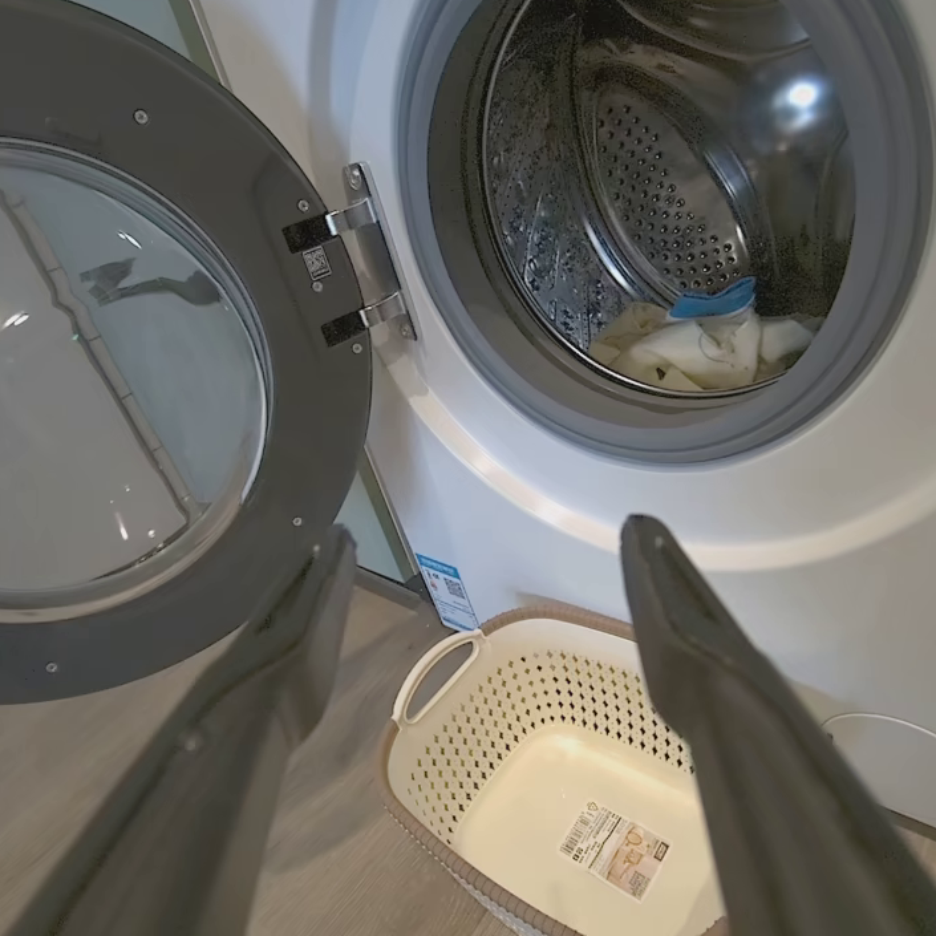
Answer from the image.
Tell me the width of the label at pixel (614, 847) in the real world. about 0.051 metres
how long the label at pixel (614, 847) in real life about 0.078 metres
Estimate how far from the lens the label at pixel (614, 847) is. about 0.537 metres
Depth comparison between the washing machine at pixel (59, 283) and the basket: which is farther? the basket
